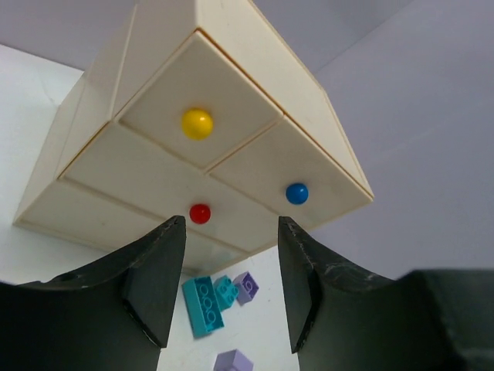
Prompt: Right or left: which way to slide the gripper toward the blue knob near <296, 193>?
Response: right

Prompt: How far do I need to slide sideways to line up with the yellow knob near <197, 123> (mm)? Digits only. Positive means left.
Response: 22

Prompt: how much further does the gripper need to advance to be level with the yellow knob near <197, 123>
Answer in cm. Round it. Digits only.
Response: 6

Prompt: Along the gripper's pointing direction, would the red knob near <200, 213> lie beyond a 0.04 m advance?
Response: Yes.

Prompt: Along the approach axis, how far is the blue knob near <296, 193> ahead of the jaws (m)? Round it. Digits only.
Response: 0.08

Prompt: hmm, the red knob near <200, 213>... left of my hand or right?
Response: left

